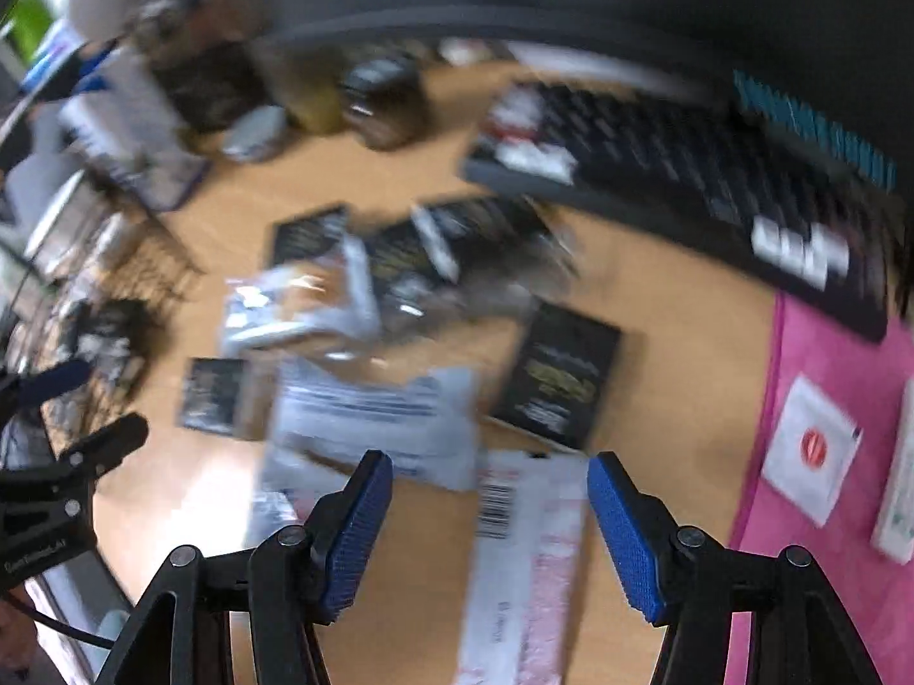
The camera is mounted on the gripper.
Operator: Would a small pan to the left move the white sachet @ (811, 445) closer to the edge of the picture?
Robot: yes
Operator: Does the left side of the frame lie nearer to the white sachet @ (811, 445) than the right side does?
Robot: no
